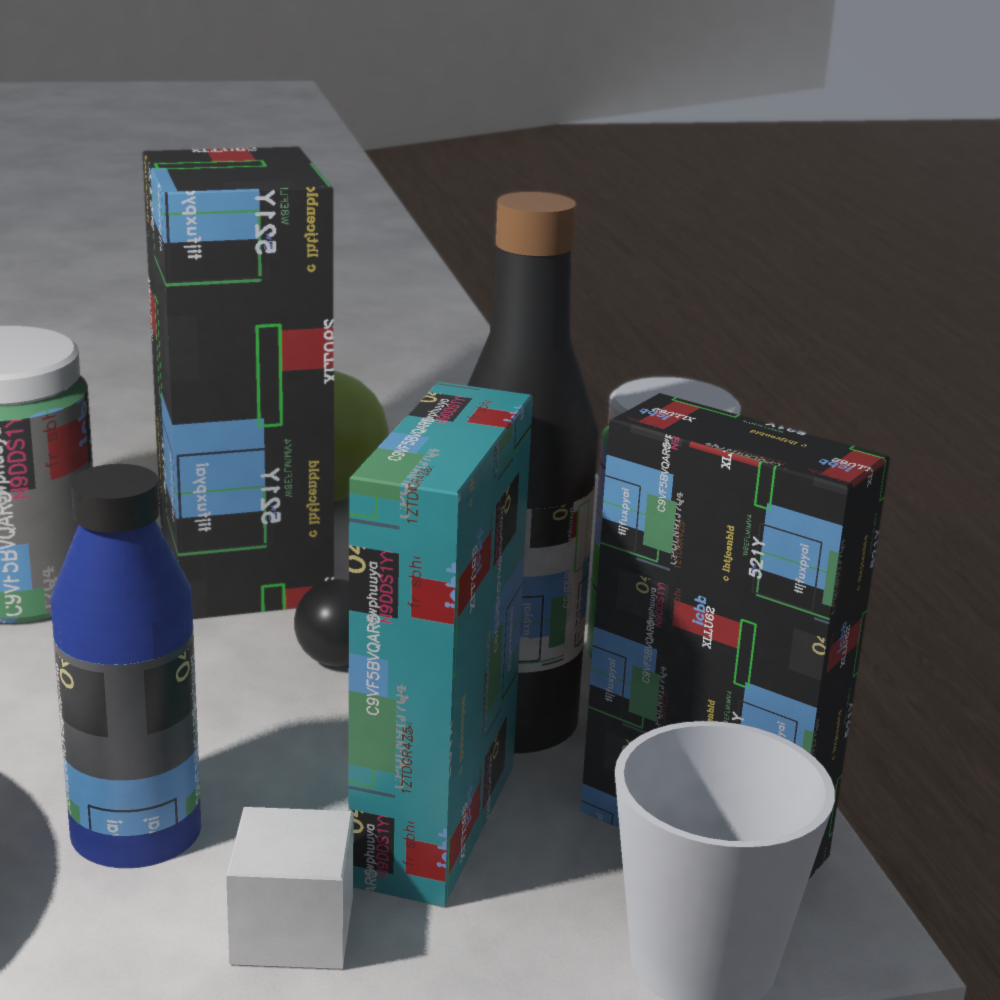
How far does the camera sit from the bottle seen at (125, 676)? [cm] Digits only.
59.1
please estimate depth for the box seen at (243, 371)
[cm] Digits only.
75.5
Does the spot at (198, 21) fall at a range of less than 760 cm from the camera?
yes
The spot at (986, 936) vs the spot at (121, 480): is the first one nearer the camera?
no
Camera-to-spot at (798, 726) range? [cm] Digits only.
59.5
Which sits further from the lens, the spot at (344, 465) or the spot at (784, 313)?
spot at (784, 313)
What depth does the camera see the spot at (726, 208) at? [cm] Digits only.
448.1
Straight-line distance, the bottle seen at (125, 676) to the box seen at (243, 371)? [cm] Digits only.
20.5
